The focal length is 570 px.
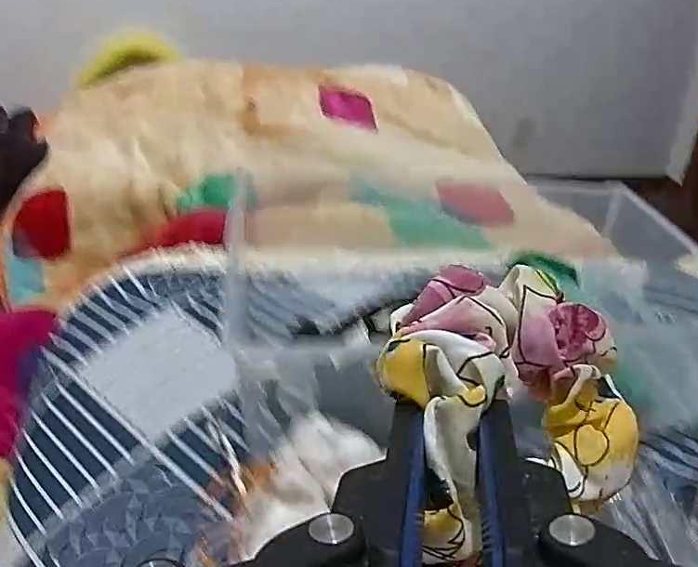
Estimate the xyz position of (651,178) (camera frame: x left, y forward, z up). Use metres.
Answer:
(-1.293, 2.197, 0.464)

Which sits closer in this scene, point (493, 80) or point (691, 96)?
point (493, 80)

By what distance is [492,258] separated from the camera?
15.74 inches

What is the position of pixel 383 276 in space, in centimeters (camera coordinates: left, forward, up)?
(-2.2, 37.0, 0.5)

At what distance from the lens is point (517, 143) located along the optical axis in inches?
75.63

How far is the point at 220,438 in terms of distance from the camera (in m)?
0.243

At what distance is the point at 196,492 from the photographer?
218 mm

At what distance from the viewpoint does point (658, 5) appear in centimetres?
172.6

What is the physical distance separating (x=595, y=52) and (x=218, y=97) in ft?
5.152

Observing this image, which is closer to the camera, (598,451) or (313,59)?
(598,451)

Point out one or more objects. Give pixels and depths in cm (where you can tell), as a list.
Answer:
- clear plastic bin (640,243)
- white cloth (315,466): 17.4 cm
- colourful blanket (269,159): 67.6 cm
- floral cloth (510,345)

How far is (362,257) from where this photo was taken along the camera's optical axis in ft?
1.290

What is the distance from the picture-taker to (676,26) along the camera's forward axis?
5.895ft

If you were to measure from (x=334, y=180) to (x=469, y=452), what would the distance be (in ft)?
1.756

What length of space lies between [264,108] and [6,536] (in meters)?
0.666

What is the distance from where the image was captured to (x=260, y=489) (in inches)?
6.58

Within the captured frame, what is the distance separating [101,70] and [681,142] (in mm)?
2213
